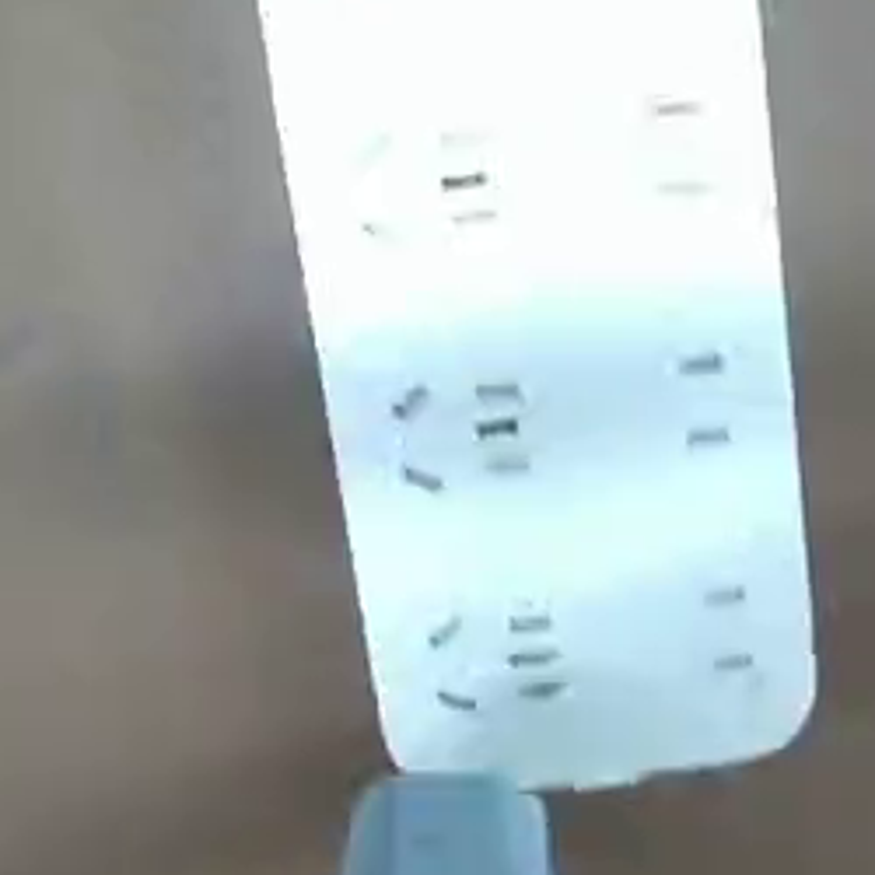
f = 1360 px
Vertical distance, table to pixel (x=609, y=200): 0.022 m.
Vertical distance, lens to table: 0.258 m.
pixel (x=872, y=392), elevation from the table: 0.000 m.
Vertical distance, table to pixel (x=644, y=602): 0.023 m.
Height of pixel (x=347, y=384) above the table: 0.022 m.
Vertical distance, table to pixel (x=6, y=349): 0.000 m.
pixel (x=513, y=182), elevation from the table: 0.021 m.
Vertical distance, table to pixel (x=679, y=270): 0.022 m.
